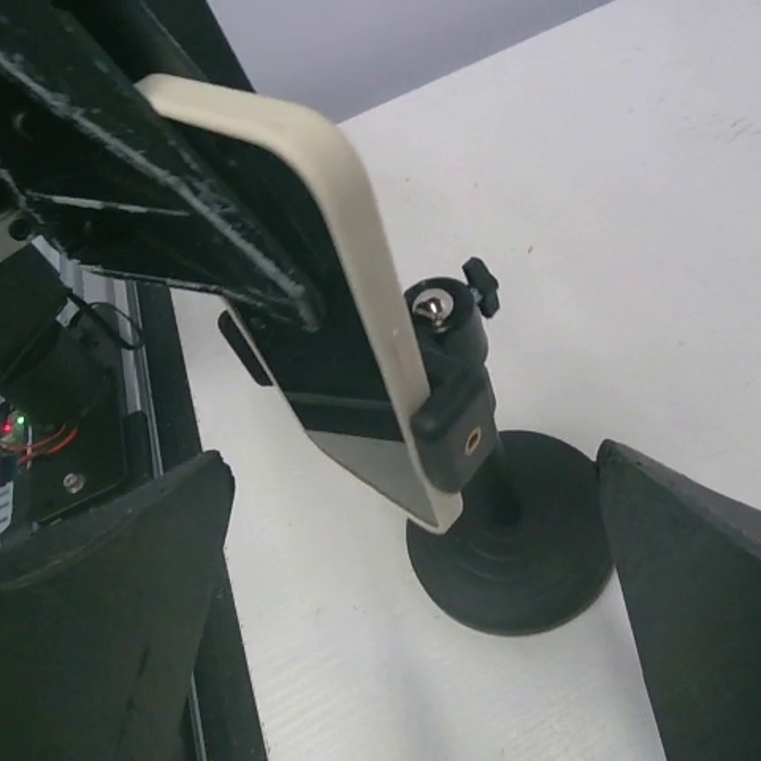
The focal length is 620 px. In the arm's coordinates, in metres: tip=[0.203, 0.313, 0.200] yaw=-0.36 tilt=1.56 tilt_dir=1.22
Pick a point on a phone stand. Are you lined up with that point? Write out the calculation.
Phone stand: pixel (522, 562)
Where the gripper would land if lowered vertically: (510, 667)
Gap right in the picture: about 0.011 m
Gap up in the picture: about 0.045 m
Picture right, in the arm's axes = (cos(yaw), sin(yaw)) = (cos(-0.36), sin(-0.36)) = (0.936, -0.352)
Picture up, in the arm's axes = (-sin(yaw), cos(yaw)) = (0.352, 0.936)
Move = gap right * picture right + gap up * picture up = 0.011 * (0.936, -0.352) + 0.045 * (0.352, 0.936) = (0.026, 0.038) m
Goal = tip + move = (0.203, 0.313) + (0.026, 0.038) = (0.229, 0.351) m
Length of the move = sqrt(0.026^2 + 0.038^2) = 0.046 m
Lined up (within 0.02 m)? 0.046 >= 0.02, so no
